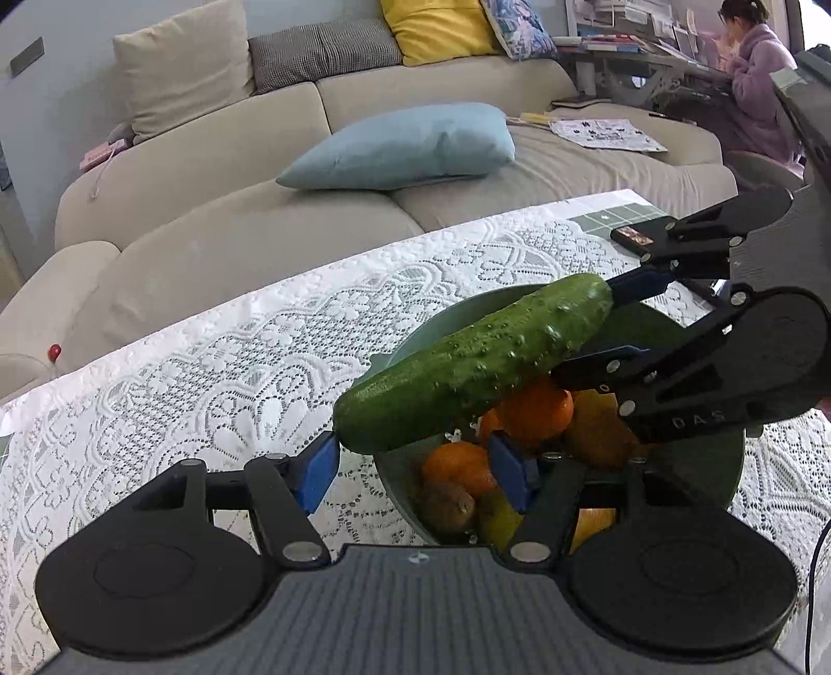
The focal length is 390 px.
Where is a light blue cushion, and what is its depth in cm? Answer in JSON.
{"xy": [414, 146], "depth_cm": 62.6}
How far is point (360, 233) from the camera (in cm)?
57.3
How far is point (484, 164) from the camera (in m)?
0.626
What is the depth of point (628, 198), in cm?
57.1
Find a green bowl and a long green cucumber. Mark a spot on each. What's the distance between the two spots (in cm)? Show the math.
Green bowl: at (708, 462), depth ≈ 14.7 cm
Long green cucumber: at (445, 385), depth ≈ 15.0 cm
Difference in the image plane ≈ 14.1 cm
Depth difference = 15.0 - 14.7 = 0.3 cm
Total distance = sqrt(difference in the image plane^2 + depth difference^2) = sqrt(14.1^2 + 0.3^2) = 14.1 cm
